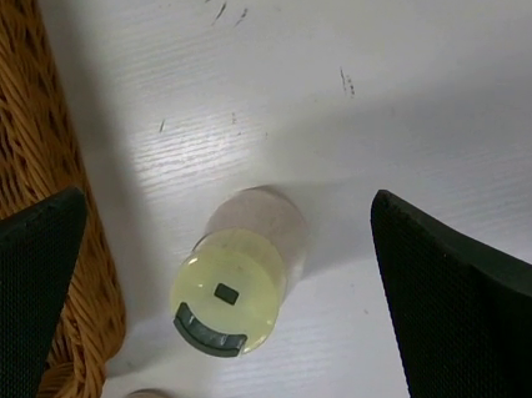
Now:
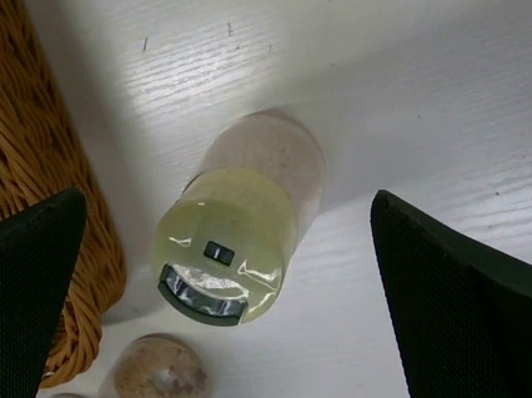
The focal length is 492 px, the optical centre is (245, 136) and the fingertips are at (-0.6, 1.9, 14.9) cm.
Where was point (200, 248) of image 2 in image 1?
[211, 289]
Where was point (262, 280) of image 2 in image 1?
[260, 317]
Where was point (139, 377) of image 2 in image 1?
out of view
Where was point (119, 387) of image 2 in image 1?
out of view
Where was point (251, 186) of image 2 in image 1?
[253, 242]
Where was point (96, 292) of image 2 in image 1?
[103, 339]
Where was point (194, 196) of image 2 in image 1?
[206, 248]
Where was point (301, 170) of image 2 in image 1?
[289, 237]
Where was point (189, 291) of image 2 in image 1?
[199, 326]
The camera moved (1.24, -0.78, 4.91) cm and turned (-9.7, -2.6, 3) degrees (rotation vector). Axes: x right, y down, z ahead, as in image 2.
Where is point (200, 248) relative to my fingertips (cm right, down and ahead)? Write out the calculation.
Same point in image 1: (211, 289)
Lens distortion: small
Corrected for the turn = (211, 289) rotated by (9.7, 2.6, -3) degrees = (240, 202)
Disparity in y = 202 − 248 = -46 px
Pixels from centre = 202 − 136 = 66 px
Depth = (focal length × move down − pixels from centre × move ahead) ÷ disparity = (492 × (-0.78) − 66 × 4.91) ÷ (-46) = (-383.76 − 324.06) ÷ (-46) = -707.82 ÷ (-46) = 15.4 cm
Right of the camera = (x − centre x) × depth ÷ focal length = (200 − 245) × 15.4 ÷ 492 = -1.4 cm
Down from the camera = (y − centre y) × depth ÷ focal length = (248 − 136) × 15.4 ÷ 492 = 3.5 cm
Offset = (right, down, depth) − fingertips = (-1.4, 3.5, 15.4) − (-0.6, 1.9, 14.9) = (-0.8, 1.6, 0.5) cm
Between the fingers? maybe
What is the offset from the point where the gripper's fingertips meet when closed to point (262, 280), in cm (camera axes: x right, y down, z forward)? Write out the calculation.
Same point in image 1: (260, 317)
Lens distortion: small
Corrected for the turn = (260, 317) rotated by (9.7, 2.6, -3) degrees = (288, 226)
Disparity in y = 226 − 280 = -54 px
Pixels from centre = 226 − 136 = 90 px
Depth = (focal length × move down − pixels from centre × move ahead) ÷ disparity = (492 × (-0.78) − 90 × 4.91) ÷ (-54) = (-383.76 − 441.9) ÷ (-54) = -825.66 ÷ (-54) = 15.3 cm
Right of the camera = (x − centre x) × depth ÷ focal length = (262 − 245) × 15.3 ÷ 492 = 0.5 cm
Down from the camera = (y − centre y) × depth ÷ focal length = (280 − 136) × 15.3 ÷ 492 = 4.5 cm
Offset = (right, down, depth) − fingertips = (0.5, 4.5, 15.3) − (-0.6, 1.9, 14.9) = (1.1, 2.6, 0.4) cm
Between the fingers? no
